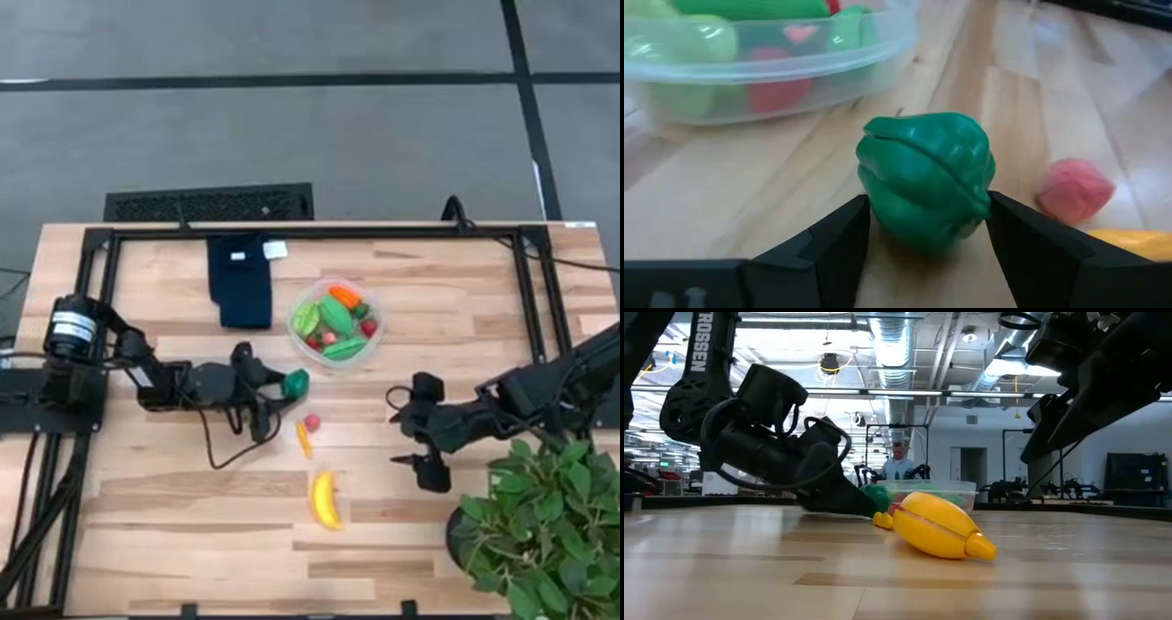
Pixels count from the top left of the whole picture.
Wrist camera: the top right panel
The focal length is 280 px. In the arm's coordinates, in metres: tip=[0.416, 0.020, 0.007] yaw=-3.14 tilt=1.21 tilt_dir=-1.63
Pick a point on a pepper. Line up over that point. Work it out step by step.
Pepper: pixel (925, 178)
Where the gripper would land: (926, 205)
Error right in the image: about -0.007 m
Error up in the image: about -0.011 m, ignoring height (the point only appears above the landing spot because of the viewpoint)
Image right, in the arm's axes = (cos(yaw), sin(yaw)) = (cos(-3.14), sin(-3.14)) = (-1.000, -0.002)
Image up, in the arm's axes = (-sin(yaw), cos(yaw)) = (0.002, -1.000)
Move = error right * image right + error up * image up = -0.007 * (-1.000, -0.002) + (-0.011) * (0.002, -1.000) = (0.007, 0.011) m
Target = tip + move = (0.416, 0.020) + (0.007, 0.011) = (0.423, 0.031) m
Distance to move = sqrt(0.007^2 + 0.011^2) = 0.013 m
Lined up before moving (within 0.02 m)? 0.013 < 0.02, so yes
